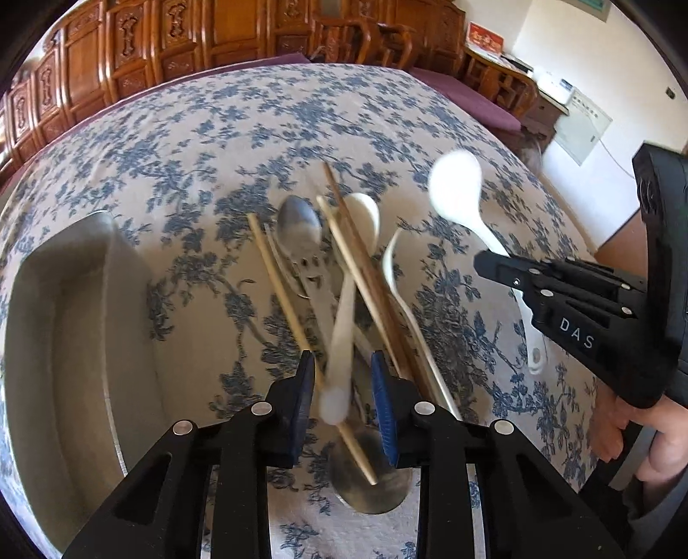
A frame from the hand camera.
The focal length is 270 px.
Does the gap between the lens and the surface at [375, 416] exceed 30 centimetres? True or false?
false
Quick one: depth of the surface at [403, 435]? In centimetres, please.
~6.7 centimetres
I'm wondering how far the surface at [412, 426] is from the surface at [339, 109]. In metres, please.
~0.366 metres
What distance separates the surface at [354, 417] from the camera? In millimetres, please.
~134 millimetres
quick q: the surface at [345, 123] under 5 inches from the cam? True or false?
false
